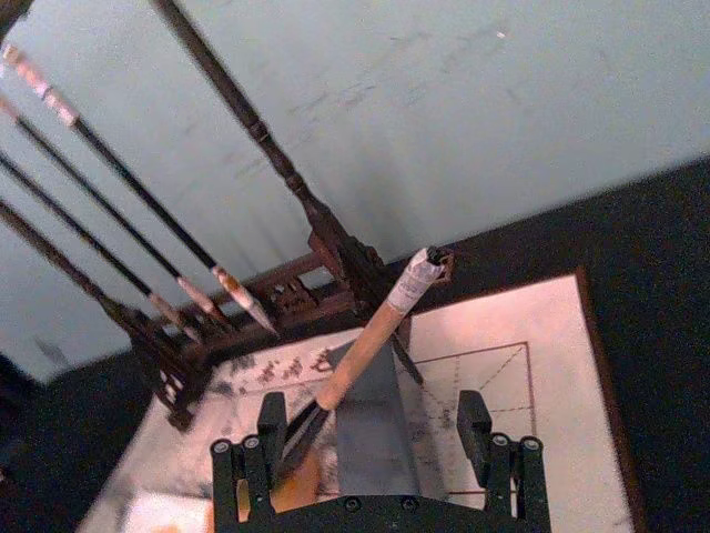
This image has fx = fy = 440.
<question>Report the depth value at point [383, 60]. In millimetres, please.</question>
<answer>340 millimetres</answer>
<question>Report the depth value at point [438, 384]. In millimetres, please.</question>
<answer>315 millimetres</answer>
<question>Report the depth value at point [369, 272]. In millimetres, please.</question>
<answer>337 millimetres</answer>
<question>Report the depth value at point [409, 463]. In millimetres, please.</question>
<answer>214 millimetres</answer>
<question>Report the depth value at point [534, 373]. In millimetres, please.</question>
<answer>279 millimetres</answer>
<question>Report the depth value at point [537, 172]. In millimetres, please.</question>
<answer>374 millimetres</answer>
